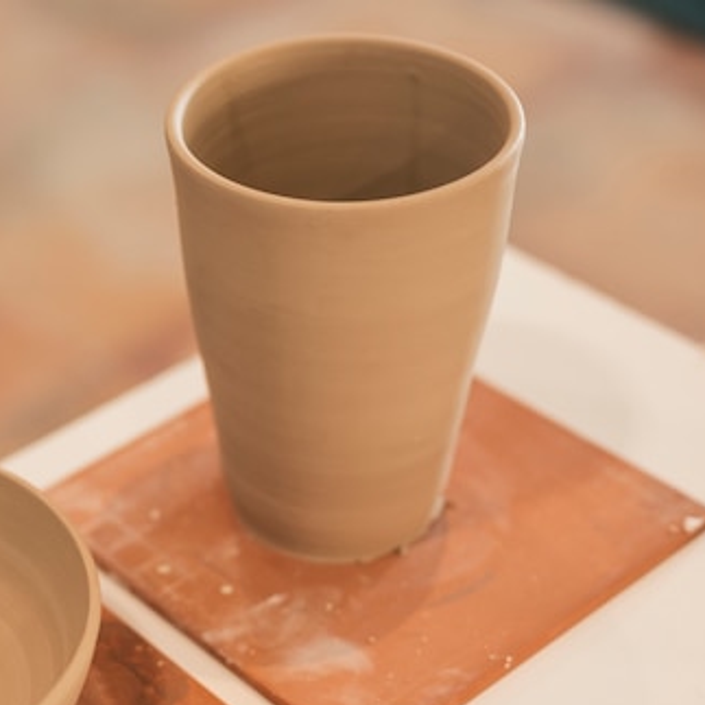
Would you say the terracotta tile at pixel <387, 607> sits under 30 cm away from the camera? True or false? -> False.
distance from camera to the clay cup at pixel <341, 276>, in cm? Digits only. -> 60
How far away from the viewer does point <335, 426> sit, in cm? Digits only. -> 64
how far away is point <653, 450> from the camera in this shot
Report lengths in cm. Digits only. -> 70
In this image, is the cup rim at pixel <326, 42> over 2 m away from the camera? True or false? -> False.
